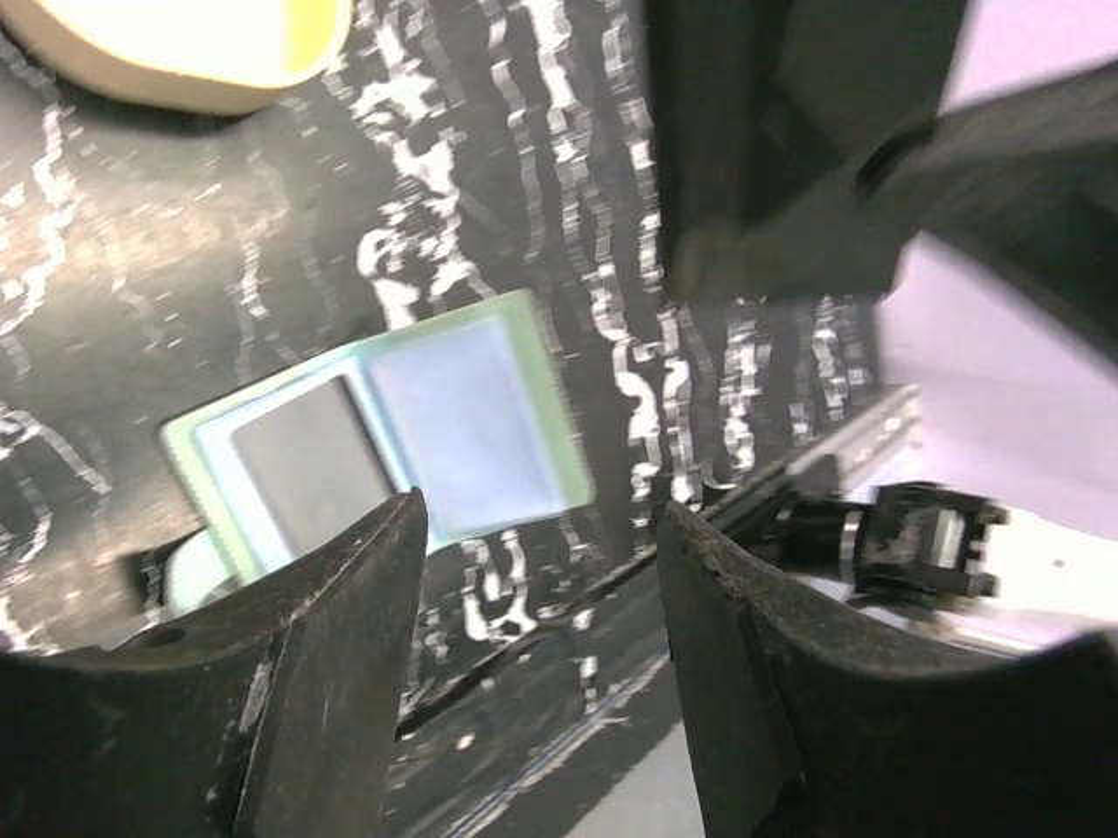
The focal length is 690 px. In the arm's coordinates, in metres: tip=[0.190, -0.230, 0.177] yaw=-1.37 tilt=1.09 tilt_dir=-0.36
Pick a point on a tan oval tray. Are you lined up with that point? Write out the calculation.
Tan oval tray: pixel (250, 48)
Going straight down, the gripper lands at: (249, 466)
Gap right in the picture ≈ 0.000 m
Gap up in the picture ≈ 0.158 m
Picture right, in the arm's axes = (cos(yaw), sin(yaw)) = (cos(-1.37), sin(-1.37)) = (0.199, -0.980)
Picture up, in the arm's axes = (-sin(yaw), cos(yaw)) = (0.980, 0.199)
Move = gap right × picture right + gap up × picture up = 0.000 × (0.199, -0.980) + 0.158 × (0.980, 0.199) = (0.155, 0.031) m
Goal = tip + move = (0.190, -0.230) + (0.155, 0.031) = (0.345, -0.199) m
Distance to move = √(0.155² + 0.031²) = 0.158 m
Lined up (within 0.02 m)? 0.158 ≥ 0.02, so no
